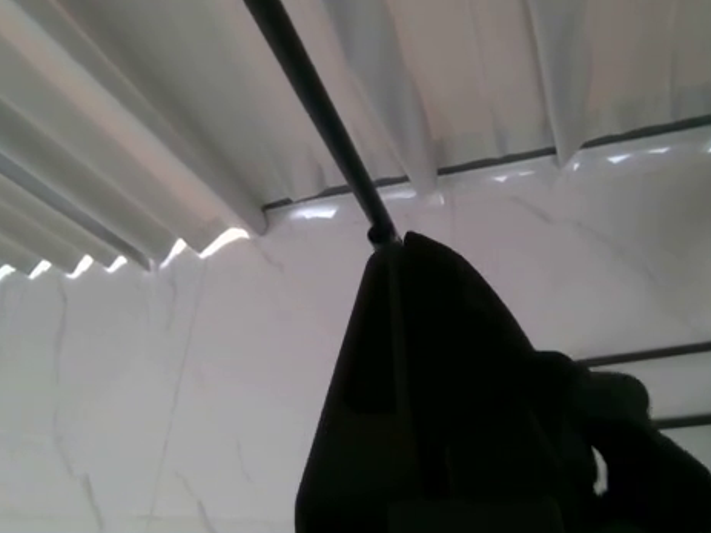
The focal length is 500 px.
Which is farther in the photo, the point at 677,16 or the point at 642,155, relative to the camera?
the point at 642,155

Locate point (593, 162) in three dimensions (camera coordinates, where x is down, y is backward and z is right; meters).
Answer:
(-0.282, -1.325, 0.647)

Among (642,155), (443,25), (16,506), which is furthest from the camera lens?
(16,506)

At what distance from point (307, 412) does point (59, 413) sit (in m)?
0.855

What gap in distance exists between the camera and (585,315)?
113.6 cm

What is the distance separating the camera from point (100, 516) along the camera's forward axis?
1.315m

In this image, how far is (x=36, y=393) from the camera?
1.610 metres

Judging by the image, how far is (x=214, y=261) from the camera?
1.619 meters

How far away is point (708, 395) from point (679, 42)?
77.8 cm

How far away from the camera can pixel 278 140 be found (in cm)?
141.7

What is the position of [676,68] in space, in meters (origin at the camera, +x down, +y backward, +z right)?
(-0.469, -1.148, 0.760)

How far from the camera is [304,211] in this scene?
1581 mm

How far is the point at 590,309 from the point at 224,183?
3.408ft

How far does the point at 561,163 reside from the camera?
133.1 cm

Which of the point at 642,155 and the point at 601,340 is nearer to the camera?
the point at 601,340

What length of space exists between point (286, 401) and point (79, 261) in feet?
3.366

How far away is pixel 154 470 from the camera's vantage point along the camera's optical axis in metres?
1.325

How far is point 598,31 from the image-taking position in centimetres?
109.7

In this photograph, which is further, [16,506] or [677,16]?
[16,506]

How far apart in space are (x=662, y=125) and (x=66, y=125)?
152.5 centimetres

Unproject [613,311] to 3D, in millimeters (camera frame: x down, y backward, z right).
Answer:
(103, -1120, 594)

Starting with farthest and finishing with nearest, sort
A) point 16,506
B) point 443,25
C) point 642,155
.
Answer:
point 16,506, point 642,155, point 443,25

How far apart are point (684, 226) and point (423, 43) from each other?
0.755 metres
